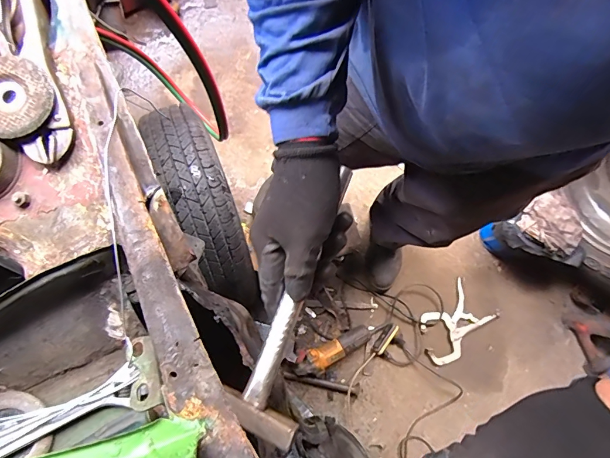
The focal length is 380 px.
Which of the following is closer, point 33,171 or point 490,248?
point 33,171

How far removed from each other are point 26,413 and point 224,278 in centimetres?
43.9

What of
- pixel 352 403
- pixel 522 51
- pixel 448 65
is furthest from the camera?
pixel 352 403

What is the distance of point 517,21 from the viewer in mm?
258

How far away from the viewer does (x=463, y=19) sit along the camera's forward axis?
283 mm

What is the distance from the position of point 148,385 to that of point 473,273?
4.072ft

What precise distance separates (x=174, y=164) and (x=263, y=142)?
0.727 meters

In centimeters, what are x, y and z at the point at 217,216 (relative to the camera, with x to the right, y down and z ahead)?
(-17.6, -2.5, 73.5)

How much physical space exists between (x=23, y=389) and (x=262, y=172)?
1087 mm

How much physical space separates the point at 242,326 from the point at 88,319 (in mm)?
177

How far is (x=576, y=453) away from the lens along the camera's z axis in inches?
10.76

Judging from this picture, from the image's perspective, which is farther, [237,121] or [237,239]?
[237,121]

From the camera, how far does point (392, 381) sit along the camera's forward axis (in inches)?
50.27

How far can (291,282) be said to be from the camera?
1.202 feet

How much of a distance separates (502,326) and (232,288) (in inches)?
38.27

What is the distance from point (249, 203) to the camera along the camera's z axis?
4.399 feet

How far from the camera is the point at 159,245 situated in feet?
1.079

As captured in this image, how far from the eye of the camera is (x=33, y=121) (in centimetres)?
34.8

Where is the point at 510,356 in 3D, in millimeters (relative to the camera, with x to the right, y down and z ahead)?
(656, 411, 1310)

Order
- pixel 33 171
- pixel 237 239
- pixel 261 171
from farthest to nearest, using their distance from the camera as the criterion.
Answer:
1. pixel 261 171
2. pixel 237 239
3. pixel 33 171

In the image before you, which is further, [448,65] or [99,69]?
[99,69]

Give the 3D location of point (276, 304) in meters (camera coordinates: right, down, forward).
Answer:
(-0.031, 0.077, 0.391)

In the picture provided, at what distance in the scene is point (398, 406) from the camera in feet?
4.138
